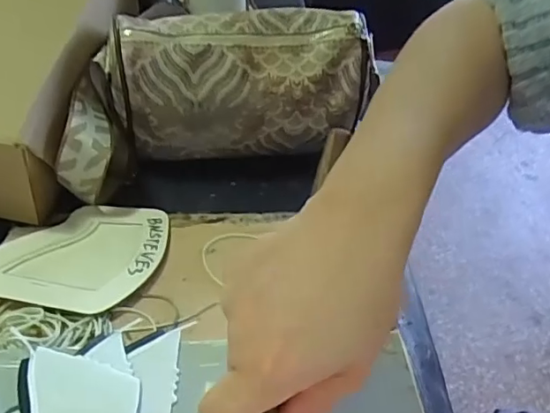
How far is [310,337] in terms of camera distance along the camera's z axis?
0.734 ft

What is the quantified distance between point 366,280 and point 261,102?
28.8 cm

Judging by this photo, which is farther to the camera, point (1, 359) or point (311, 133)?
point (311, 133)

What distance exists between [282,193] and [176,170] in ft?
0.357

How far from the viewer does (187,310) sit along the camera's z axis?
14.89 inches

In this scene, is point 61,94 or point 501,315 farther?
point 501,315

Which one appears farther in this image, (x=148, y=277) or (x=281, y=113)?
(x=281, y=113)

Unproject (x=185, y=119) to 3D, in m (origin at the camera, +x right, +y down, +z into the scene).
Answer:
(-0.080, -0.077, 0.489)

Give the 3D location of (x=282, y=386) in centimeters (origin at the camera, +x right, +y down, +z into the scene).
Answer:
(0.3, 7.5, 21.9)

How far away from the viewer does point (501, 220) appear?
5.590 feet

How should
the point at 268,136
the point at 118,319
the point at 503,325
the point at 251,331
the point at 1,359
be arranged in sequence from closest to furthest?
1. the point at 251,331
2. the point at 1,359
3. the point at 118,319
4. the point at 268,136
5. the point at 503,325

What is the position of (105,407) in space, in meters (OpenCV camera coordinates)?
(-0.093, 0.110, 0.287)

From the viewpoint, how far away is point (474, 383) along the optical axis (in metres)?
1.184

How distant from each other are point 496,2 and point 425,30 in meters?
0.045

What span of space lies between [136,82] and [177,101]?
3.8 cm

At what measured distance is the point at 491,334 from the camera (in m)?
1.312

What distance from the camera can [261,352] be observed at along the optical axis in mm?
218

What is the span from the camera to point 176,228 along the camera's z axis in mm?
443

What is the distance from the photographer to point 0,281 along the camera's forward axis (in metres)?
0.380

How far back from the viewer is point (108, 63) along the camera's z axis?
47.4 cm

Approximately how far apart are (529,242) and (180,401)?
1.666 metres

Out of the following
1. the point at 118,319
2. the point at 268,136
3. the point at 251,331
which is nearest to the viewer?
the point at 251,331

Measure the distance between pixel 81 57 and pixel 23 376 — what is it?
0.270 m
